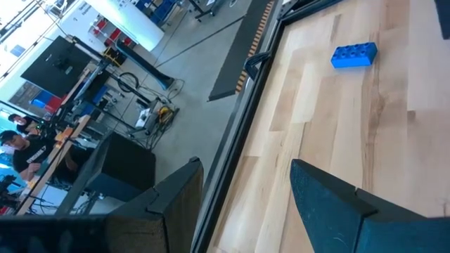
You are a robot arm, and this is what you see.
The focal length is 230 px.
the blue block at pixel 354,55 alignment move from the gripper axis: 20 cm to the right, then 4 cm up.
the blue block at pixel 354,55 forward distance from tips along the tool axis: 30 cm.
